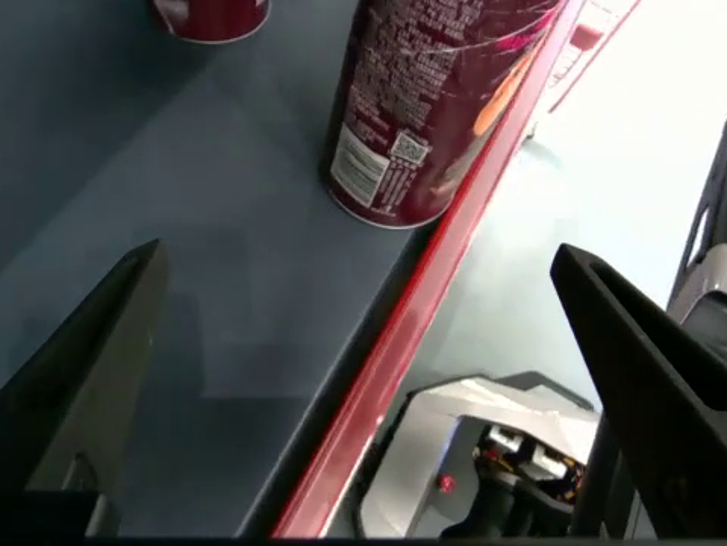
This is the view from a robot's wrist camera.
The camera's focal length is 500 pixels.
What distance is the spot at pixel [611, 153] from the camera at? Measure in cm. Digits only.
157.0
What distance is the spot at pixel [167, 184] from the camera at? Measure in cm. Digits only.
21.3
What distance is the spot at pixel [314, 59] from the camera at? Measure in cm. Digits only.
25.7
